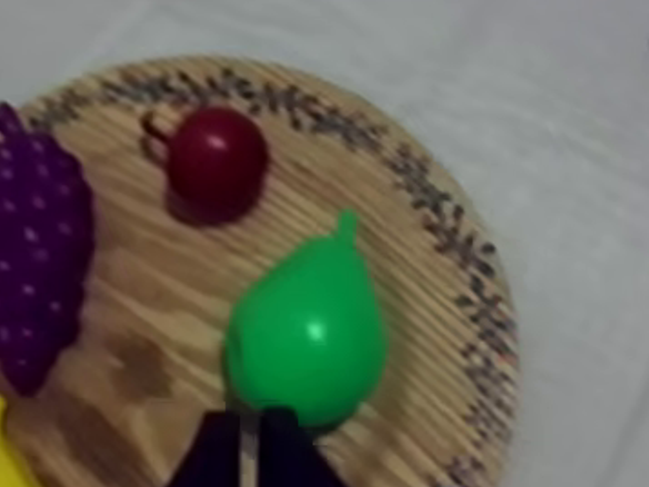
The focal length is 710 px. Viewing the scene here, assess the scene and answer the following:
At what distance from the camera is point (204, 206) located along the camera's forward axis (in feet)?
1.08

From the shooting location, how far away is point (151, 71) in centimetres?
37.9

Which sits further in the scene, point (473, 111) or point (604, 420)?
point (473, 111)

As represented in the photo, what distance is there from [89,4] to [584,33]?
325 millimetres

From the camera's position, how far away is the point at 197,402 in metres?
0.31

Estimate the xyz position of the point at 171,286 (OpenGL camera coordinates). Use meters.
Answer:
(-0.074, -0.021, -0.337)

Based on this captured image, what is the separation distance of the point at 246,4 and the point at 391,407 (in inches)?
10.43

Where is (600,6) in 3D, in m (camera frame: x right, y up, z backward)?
(0.195, 0.165, -0.444)

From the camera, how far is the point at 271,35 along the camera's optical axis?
0.41 metres

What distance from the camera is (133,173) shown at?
0.36m

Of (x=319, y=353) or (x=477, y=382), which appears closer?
(x=319, y=353)

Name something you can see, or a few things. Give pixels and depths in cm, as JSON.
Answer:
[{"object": "pear", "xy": [308, 337], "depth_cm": 26.7}]

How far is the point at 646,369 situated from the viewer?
1.089 feet

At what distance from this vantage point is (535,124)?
0.40 m

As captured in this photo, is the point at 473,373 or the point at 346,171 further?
the point at 346,171

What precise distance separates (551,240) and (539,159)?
5.1cm

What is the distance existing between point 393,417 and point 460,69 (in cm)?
21.4

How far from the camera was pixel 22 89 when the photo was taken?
392 mm
